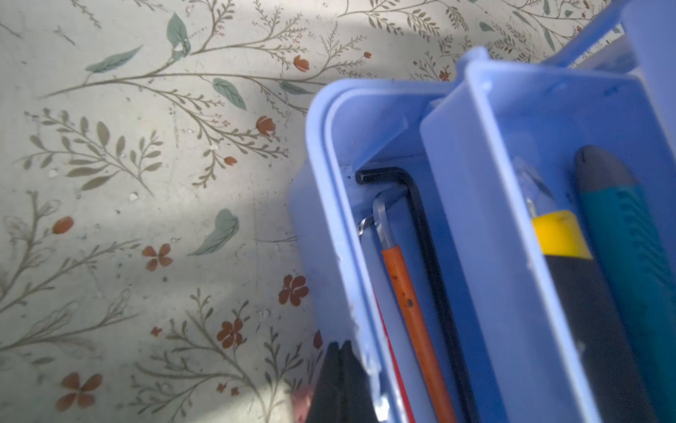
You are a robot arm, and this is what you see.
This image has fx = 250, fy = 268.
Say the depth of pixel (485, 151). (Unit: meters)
0.076 meters

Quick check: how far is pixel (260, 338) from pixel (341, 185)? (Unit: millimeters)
94 millimeters

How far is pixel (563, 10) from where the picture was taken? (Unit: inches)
14.2 inches

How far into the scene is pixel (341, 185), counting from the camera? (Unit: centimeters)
8.7 centimeters

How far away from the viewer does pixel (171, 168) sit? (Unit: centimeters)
13.4 centimeters

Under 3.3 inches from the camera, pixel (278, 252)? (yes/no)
no

